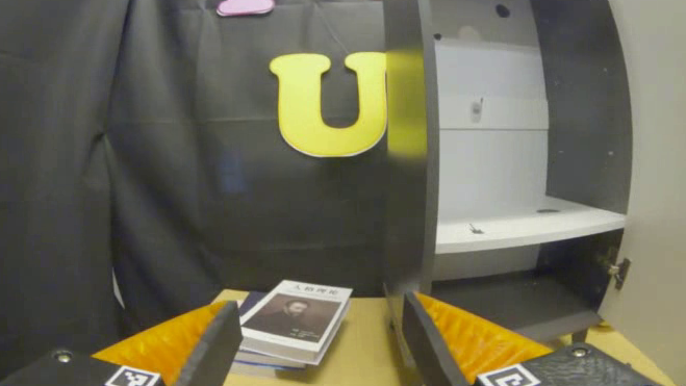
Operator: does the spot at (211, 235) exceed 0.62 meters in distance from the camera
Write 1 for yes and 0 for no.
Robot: 1
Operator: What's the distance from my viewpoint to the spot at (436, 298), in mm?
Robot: Approximately 626 millimeters.
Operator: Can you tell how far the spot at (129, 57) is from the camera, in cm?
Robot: Approximately 82 centimeters.
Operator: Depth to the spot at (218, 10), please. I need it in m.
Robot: Approximately 0.87 meters.
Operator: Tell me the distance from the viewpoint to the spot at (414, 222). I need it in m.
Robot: Approximately 0.46 meters.
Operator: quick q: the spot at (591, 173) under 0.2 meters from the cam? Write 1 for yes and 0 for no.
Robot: 0
